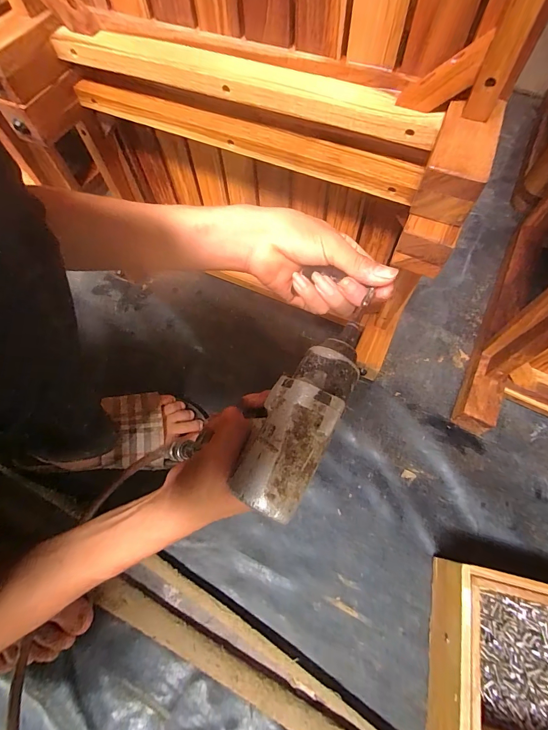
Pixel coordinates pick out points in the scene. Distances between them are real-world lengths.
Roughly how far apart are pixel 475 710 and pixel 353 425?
311 mm

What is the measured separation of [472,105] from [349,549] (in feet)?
1.611

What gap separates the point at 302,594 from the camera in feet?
1.448

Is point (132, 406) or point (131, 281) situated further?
point (131, 281)

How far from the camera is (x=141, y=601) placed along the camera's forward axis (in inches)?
17.34

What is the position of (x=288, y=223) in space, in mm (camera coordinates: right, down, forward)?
(13, -114, 275)

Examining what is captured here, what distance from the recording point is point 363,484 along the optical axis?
490 mm

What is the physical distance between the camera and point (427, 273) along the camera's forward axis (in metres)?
0.313

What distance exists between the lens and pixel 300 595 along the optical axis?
440 millimetres

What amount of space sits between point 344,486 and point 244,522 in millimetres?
146

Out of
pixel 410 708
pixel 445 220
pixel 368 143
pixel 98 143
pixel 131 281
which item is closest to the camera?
pixel 445 220

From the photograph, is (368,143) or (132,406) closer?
(368,143)

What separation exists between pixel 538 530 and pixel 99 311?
749 millimetres

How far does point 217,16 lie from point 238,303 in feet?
1.233

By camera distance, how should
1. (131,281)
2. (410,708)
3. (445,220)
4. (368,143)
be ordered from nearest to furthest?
(445,220) → (368,143) → (410,708) → (131,281)

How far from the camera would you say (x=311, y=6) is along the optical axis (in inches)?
11.54

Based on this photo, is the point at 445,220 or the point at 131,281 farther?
the point at 131,281

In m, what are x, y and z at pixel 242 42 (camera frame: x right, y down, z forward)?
(-0.030, -0.315, 0.332)

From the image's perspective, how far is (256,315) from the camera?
62.1 centimetres

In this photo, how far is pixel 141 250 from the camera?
32.0cm

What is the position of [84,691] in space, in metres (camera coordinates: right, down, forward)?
(-0.212, 0.368, 0.408)

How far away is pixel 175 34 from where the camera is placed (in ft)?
1.140

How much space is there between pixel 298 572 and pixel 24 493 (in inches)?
14.91
